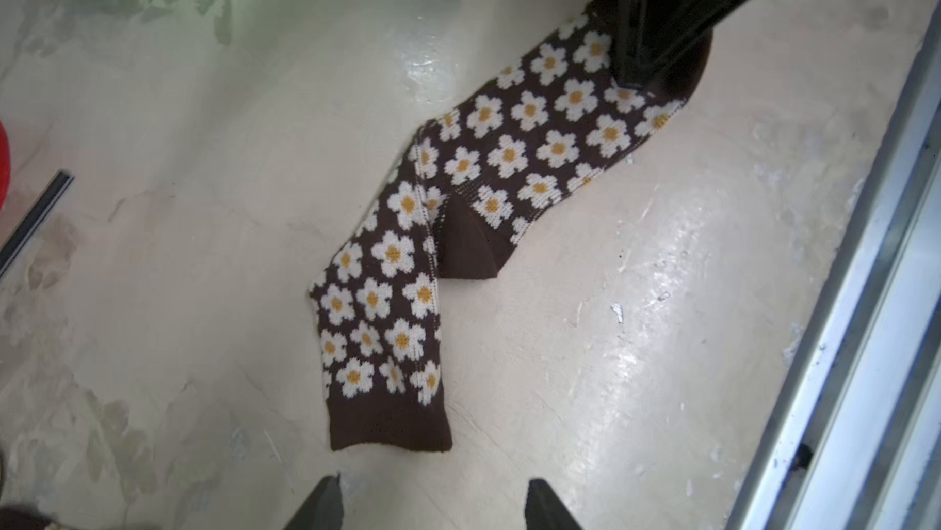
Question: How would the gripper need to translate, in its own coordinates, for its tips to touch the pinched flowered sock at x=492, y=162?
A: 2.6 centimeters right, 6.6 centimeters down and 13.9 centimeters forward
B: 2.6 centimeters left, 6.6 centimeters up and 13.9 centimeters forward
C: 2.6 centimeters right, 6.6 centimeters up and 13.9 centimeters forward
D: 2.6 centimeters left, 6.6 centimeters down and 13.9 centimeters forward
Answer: C: 2.6 centimeters right, 6.6 centimeters up and 13.9 centimeters forward

